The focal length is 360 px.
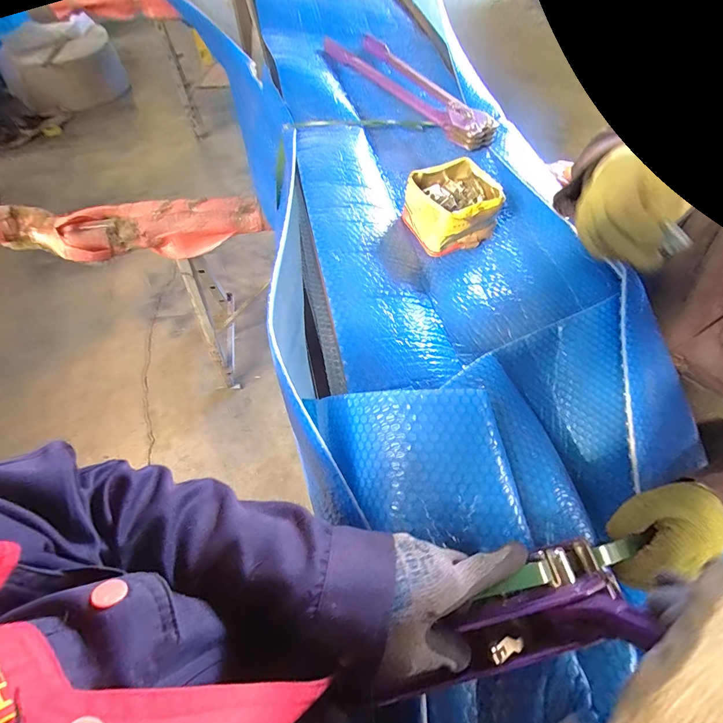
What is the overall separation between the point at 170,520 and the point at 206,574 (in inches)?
1.78

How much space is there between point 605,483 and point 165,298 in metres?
1.493

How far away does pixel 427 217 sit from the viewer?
21.35 inches

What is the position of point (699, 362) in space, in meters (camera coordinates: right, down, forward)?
(0.486, 0.001, 0.521)

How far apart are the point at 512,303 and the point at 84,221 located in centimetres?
99.0

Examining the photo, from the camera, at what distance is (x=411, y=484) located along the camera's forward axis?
0.350m

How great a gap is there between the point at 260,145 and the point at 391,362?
627mm

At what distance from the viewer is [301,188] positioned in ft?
1.853

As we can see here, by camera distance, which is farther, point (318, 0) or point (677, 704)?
point (318, 0)

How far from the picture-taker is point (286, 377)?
0.418m

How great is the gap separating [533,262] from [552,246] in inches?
1.95

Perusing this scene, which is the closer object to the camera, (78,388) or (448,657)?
(448,657)

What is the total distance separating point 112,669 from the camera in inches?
6.59

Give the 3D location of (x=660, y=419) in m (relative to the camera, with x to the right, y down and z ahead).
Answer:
(0.384, 0.075, 0.466)

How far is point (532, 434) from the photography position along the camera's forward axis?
0.419 metres

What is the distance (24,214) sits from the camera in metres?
0.875

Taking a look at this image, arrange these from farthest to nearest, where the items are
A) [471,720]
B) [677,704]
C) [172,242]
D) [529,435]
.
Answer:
[172,242]
[529,435]
[471,720]
[677,704]

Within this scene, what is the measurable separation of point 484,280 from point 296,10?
32.83 inches

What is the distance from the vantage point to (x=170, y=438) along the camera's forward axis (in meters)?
1.271

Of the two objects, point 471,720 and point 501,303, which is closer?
point 471,720

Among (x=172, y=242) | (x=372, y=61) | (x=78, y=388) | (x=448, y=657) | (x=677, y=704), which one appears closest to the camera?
(x=677, y=704)

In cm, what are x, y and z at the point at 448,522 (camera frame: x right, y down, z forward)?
(8.3, 15.4, 34.7)

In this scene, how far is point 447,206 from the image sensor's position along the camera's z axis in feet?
1.814
